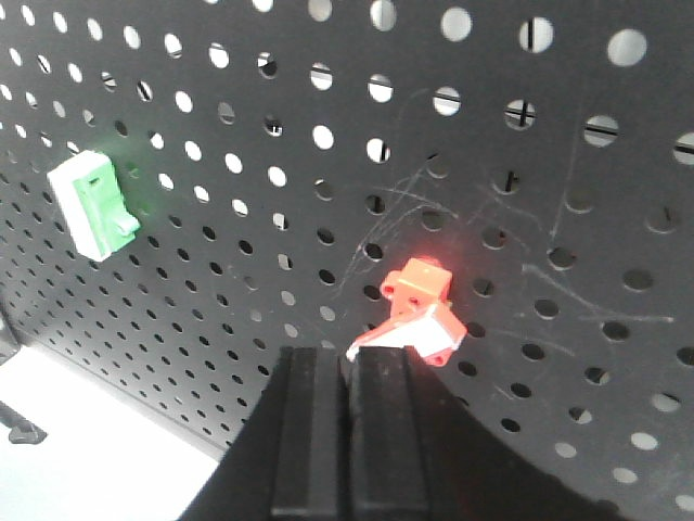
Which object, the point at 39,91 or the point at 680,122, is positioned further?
the point at 39,91

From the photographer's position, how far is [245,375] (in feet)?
0.78

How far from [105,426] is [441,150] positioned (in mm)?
296

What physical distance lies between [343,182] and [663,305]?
3.48 inches

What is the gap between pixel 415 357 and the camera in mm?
104

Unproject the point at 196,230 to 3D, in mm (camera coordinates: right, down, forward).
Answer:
(-56, -5, 202)

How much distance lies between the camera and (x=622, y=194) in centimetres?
12.2

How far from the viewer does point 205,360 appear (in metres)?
0.25

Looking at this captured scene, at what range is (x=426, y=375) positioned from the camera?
0.10m

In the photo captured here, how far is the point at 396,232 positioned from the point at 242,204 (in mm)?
58

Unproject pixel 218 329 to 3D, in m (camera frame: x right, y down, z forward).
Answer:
(-0.055, 0.037, 0.231)

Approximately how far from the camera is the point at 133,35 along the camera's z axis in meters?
0.17

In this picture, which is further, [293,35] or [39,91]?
[39,91]

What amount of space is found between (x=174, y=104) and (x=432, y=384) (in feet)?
0.42

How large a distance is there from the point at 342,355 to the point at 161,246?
8.7cm

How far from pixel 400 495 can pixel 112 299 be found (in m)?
0.24

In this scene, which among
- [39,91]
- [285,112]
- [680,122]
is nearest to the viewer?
[680,122]

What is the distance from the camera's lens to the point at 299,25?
138 mm

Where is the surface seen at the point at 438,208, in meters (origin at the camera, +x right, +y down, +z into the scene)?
(0.025, -0.009, 0.147)

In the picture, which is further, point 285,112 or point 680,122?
point 285,112

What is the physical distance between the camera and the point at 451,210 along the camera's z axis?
145 millimetres

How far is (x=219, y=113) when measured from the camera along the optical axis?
6.57 inches

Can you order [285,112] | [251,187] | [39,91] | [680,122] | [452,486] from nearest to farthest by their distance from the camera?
[452,486]
[680,122]
[285,112]
[251,187]
[39,91]
